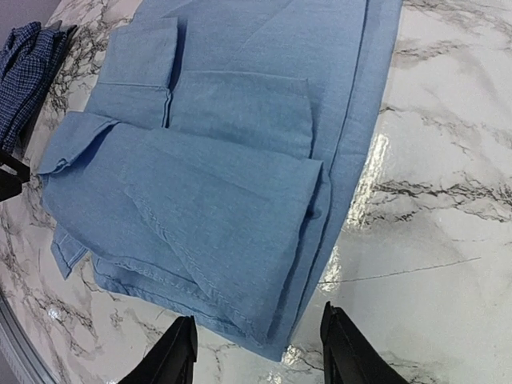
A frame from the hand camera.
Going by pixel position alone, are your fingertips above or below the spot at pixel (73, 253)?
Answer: below
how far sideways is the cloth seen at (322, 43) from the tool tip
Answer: right: 0.047 m
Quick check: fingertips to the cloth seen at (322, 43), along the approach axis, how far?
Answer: 0.120 m
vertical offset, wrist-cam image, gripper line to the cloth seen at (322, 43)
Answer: up: 0.104 m
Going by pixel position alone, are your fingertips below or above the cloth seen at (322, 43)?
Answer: below
